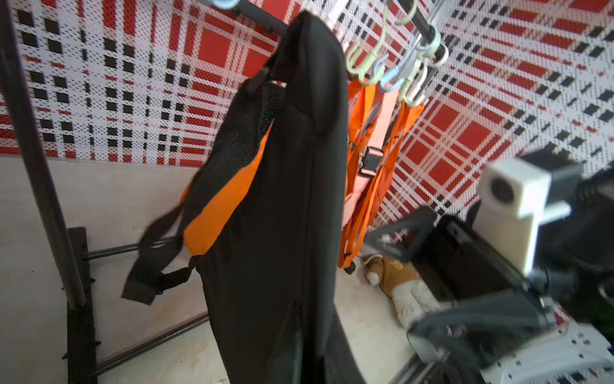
Let me know whether pixel column 396, row 71 is farther from the camera than 10 in.
Yes
How much further from the camera does pixel column 140, row 113 appear to be than pixel column 468, row 253?
14.5 in
Of the two, pixel column 408, row 166 and pixel column 196, row 61, which is closest to the camera?
Pixel column 196, row 61
camera to pixel column 519, row 148 distance pls
24.5 in
distance camera pixel column 489, row 125
26.5 in
How long would a straight line from pixel column 196, row 61 to pixel column 140, row 113 be?
7.7 in
